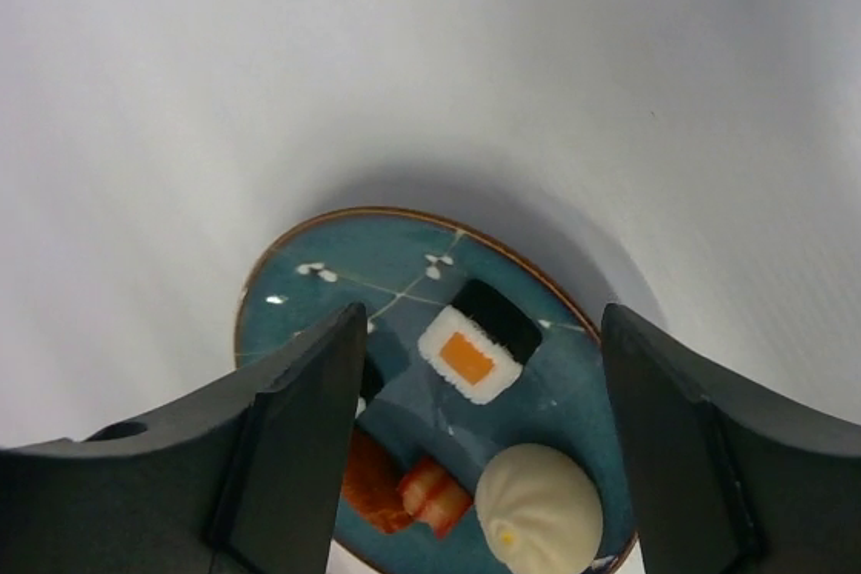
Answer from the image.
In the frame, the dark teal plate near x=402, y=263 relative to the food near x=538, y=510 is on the left.
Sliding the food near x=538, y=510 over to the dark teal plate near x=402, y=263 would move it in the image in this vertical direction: up.
